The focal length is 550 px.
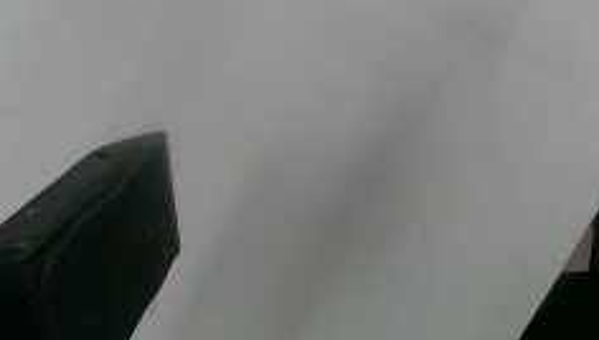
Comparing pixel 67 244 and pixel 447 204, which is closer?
pixel 67 244

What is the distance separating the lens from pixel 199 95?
18.1cm

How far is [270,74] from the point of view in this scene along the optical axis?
17.9 centimetres

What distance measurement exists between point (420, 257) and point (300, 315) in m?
0.047

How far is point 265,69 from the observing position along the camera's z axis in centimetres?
17.9

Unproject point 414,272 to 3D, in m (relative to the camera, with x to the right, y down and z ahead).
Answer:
(0.042, 0.037, 0.197)

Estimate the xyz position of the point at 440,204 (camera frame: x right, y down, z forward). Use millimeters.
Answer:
(50, 12, 191)

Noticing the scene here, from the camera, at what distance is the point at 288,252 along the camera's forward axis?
0.194m

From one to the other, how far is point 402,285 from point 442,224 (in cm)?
2.6

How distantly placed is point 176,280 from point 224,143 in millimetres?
50

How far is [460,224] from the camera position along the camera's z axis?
19.3cm

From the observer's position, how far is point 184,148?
185mm

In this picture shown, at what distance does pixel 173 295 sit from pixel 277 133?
0.067m

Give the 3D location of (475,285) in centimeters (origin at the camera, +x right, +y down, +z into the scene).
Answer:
(6.4, 4.2, 19.9)

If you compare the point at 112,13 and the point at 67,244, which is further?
the point at 112,13

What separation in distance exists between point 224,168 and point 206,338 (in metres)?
0.061

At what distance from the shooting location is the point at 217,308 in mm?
198

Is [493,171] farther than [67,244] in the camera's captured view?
Yes

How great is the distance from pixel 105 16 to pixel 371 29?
0.084 meters

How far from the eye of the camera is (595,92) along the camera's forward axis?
0.597 feet

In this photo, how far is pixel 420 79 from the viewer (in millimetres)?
180
